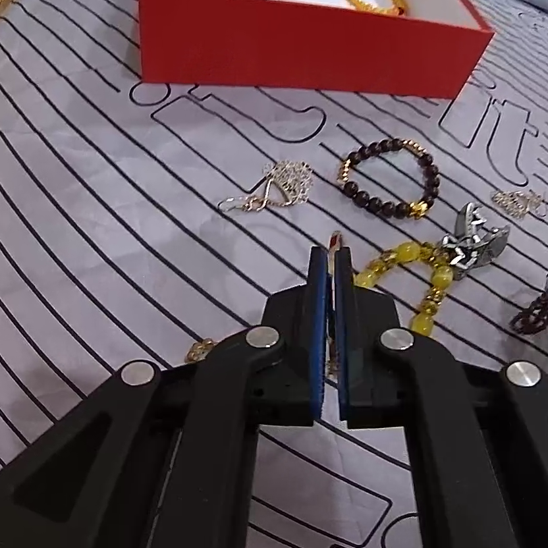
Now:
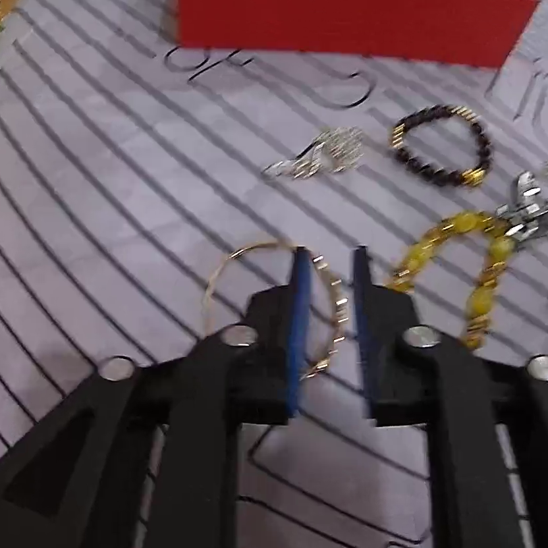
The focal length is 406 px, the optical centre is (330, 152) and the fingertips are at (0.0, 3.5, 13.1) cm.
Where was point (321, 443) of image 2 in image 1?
[273, 454]
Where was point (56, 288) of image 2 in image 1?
[32, 311]
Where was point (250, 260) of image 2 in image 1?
[205, 289]
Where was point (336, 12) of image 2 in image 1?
[291, 51]
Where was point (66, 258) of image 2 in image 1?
[40, 284]
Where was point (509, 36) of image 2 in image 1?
[464, 68]
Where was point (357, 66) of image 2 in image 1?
[312, 100]
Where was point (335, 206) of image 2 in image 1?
[282, 239]
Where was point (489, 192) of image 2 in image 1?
[435, 222]
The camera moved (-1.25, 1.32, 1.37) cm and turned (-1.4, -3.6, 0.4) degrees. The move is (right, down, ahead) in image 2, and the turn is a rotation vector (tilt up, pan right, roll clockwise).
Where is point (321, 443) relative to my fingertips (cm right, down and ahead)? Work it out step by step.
Match in image 1: (273, 454)
Lens distortion: too large to triangulate
Estimated depth ≈ 12.0 cm
Right of the camera ≈ -0.3 cm
Down from the camera ≈ 10.6 cm
Offset = (right, down, depth) - fingertips = (-0.3, 10.6, 12.0) - (0.0, 3.5, 13.1) = (-0.3, 7.1, -1.1) cm
Between the fingers? no
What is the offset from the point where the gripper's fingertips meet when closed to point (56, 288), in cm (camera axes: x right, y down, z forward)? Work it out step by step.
Match in image 1: (32, 311)
Lens distortion: too large to triangulate
Estimated depth ≈ 12.9 cm
Right of the camera ≈ -11.0 cm
Down from the camera ≈ 5.5 cm
Offset = (right, down, depth) - fingertips = (-11.0, 5.5, 12.9) - (0.0, 3.5, 13.1) = (-11.0, 2.0, -0.2) cm
Between the fingers? no
